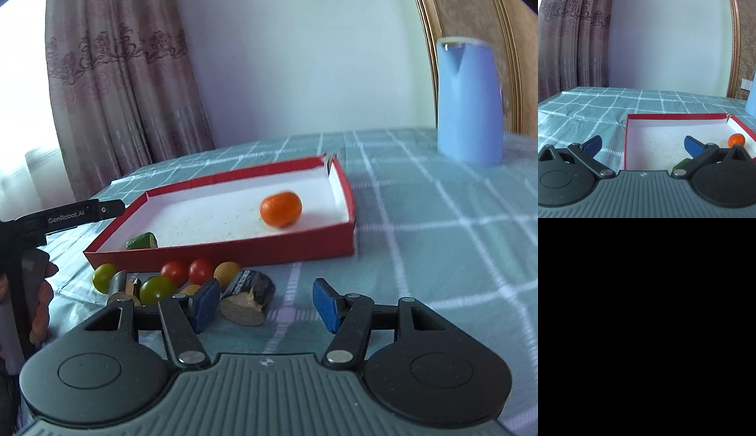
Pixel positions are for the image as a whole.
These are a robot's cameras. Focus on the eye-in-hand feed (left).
Q1. What's the minimum gripper opening that fits around the orange mandarin at pixel <281, 209>? Answer in cm.
A1. 4.6 cm

Q2. Identify the one closer to the camera: the box at pixel <236, 254> or the green chunk at pixel <143, 240>.
A2. the box

Q3. Which one's nearer, the worktop at pixel <437, 241> or the orange mandarin at pixel <281, 209>?
A3. the worktop

